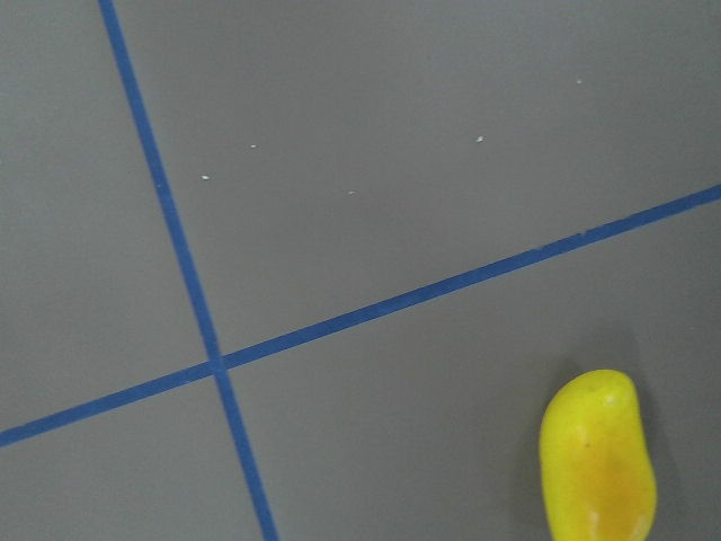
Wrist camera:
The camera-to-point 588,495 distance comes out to 319 mm.
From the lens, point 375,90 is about 371 mm away.
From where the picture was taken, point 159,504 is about 359 mm away.
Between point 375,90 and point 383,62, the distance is 21 mm.
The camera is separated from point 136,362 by 362 mm.
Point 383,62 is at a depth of 372 mm.
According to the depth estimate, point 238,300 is 365 mm from the camera.
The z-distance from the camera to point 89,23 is 371 mm.
